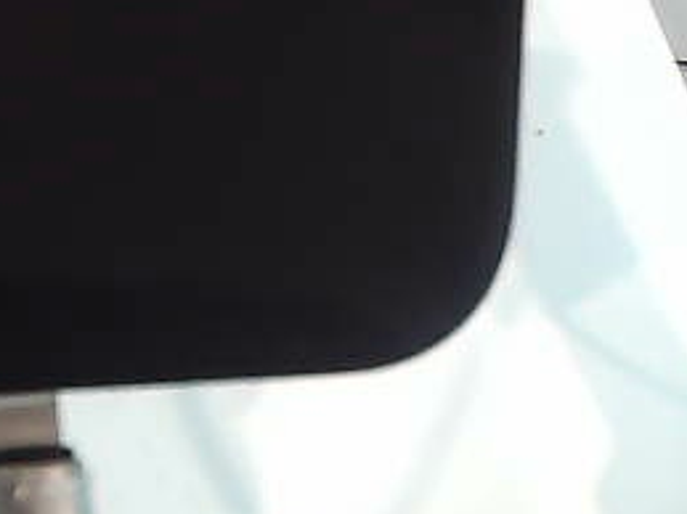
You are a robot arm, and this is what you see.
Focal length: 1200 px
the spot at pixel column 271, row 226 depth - 87 mm
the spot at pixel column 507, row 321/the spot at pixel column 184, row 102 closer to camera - the spot at pixel column 184, row 102
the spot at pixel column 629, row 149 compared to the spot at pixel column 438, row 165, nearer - the spot at pixel column 438, row 165
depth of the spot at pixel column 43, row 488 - 87 mm
